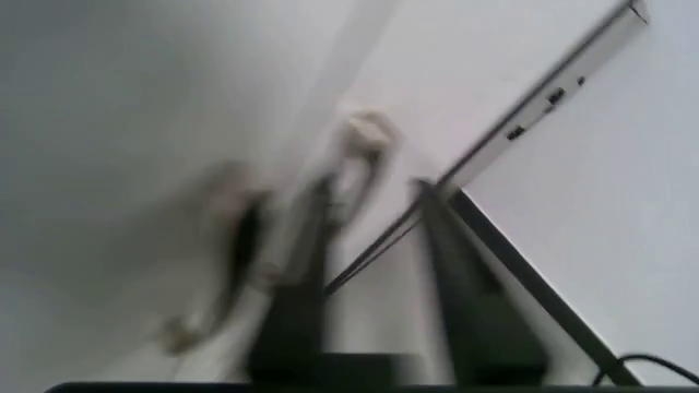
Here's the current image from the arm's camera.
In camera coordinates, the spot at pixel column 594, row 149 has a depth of 0.658 metres.
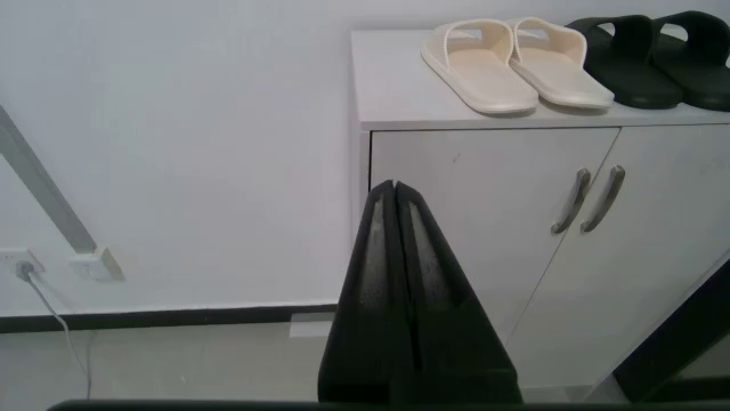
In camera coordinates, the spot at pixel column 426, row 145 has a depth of 0.291 metres.
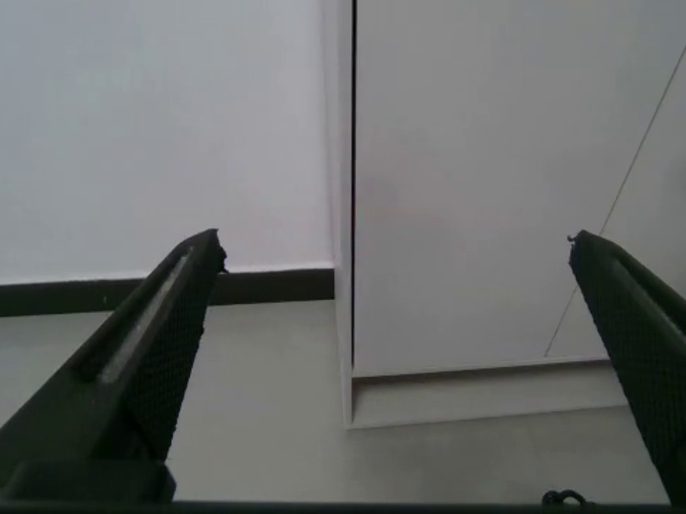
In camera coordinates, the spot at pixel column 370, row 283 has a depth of 0.366 metres.
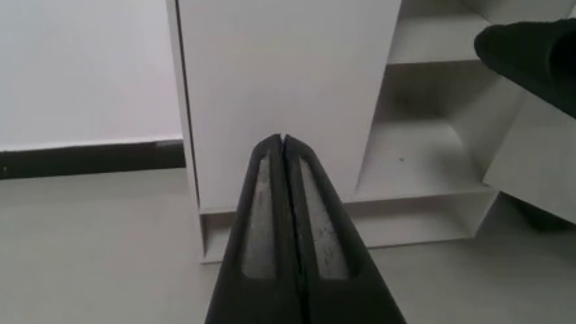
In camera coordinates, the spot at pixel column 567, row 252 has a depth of 0.676 metres.
